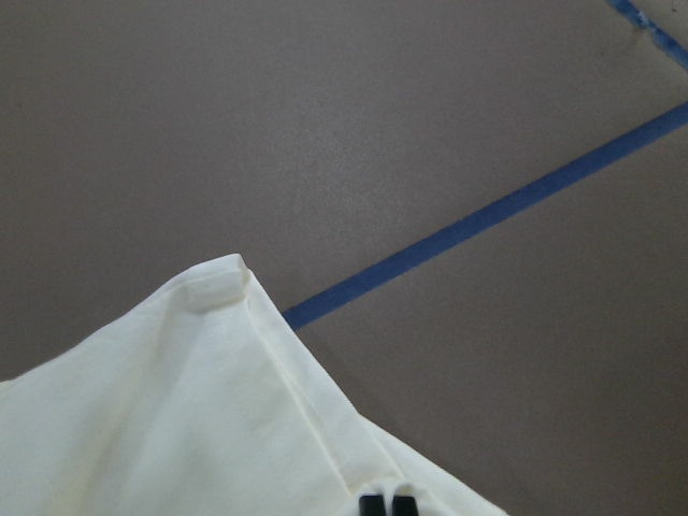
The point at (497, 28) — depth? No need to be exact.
about 28 cm

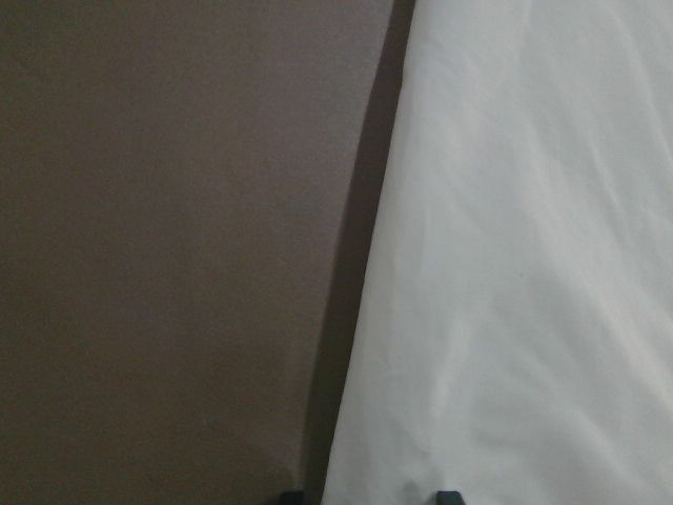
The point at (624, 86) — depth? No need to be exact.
about 23 cm

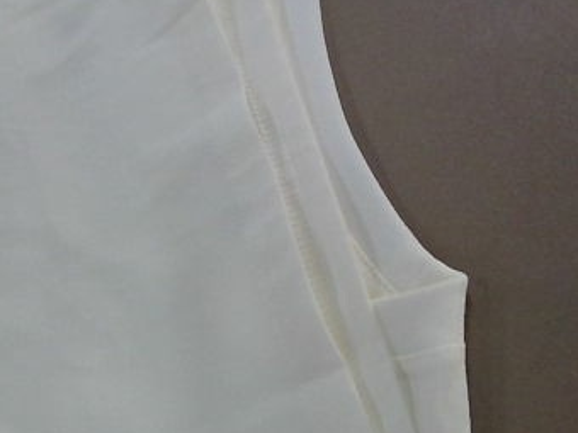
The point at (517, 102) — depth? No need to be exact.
about 28 cm

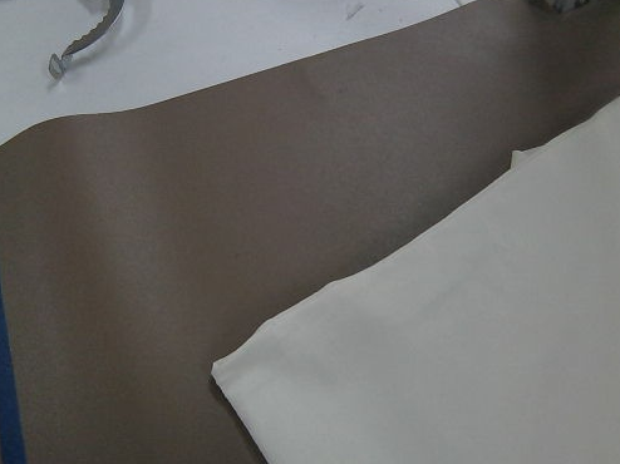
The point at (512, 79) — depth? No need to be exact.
about 36 cm

